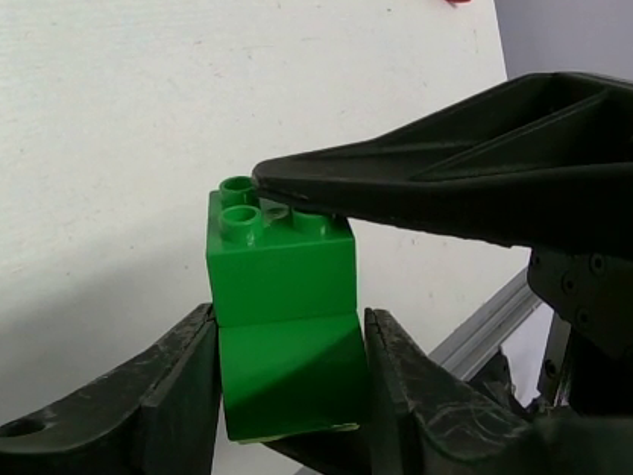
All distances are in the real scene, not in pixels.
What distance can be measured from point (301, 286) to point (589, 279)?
0.253 ft

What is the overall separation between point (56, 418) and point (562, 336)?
0.484 feet

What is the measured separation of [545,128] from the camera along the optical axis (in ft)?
0.430

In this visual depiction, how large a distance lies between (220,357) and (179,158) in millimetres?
246

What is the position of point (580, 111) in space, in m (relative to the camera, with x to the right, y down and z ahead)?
(0.059, -0.028, 0.132)

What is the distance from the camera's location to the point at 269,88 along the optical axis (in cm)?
40.7

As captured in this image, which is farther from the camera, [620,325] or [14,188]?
[14,188]

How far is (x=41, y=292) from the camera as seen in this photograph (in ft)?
0.975

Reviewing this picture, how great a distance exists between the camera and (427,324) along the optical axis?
542 millimetres

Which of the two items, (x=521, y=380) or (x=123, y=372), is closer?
(x=123, y=372)

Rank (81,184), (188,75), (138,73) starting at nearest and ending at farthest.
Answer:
(81,184)
(138,73)
(188,75)

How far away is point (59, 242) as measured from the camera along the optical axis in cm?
30.4

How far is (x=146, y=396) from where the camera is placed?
0.087 m

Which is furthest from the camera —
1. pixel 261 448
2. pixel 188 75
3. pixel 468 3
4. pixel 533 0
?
pixel 533 0

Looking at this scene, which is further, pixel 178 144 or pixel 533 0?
pixel 533 0

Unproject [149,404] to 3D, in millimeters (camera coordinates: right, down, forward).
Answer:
(-24, 24, 85)

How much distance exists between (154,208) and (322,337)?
0.236m

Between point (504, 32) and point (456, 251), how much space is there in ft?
0.942

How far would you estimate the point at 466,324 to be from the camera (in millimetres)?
594

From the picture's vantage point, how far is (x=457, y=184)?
11.2 cm

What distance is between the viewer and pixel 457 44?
58.1 cm

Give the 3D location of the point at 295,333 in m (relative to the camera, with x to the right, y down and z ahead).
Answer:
(-0.005, 0.021, 0.131)

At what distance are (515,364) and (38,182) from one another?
1.787ft
